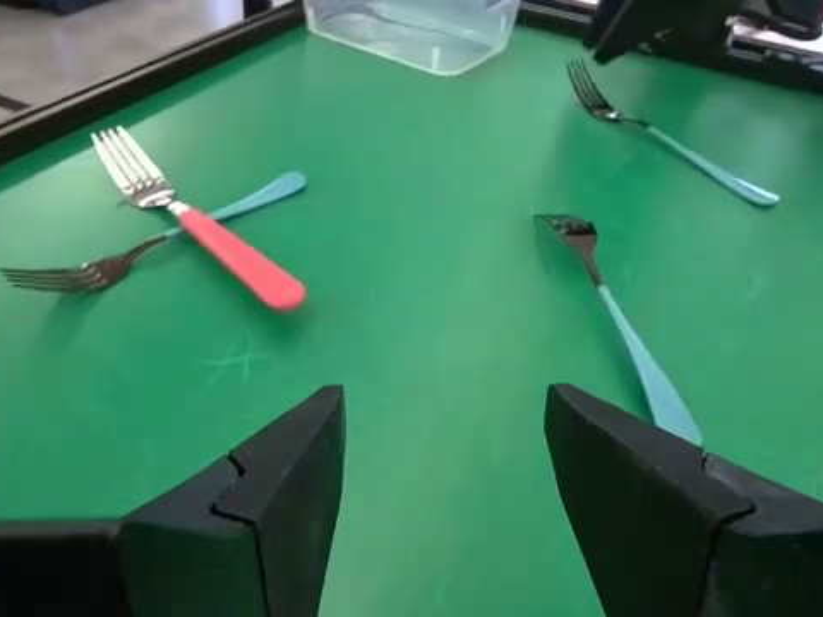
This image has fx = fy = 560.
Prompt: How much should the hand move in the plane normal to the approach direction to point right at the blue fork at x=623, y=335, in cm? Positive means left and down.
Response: -10.2, +4.8

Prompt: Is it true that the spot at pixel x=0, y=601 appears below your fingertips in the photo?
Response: yes

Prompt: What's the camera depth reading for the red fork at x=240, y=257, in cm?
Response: 28.0

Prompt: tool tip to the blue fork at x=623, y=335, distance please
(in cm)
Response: 19.5

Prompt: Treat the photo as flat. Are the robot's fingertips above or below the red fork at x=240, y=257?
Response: below

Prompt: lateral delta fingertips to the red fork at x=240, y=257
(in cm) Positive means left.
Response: +8.9

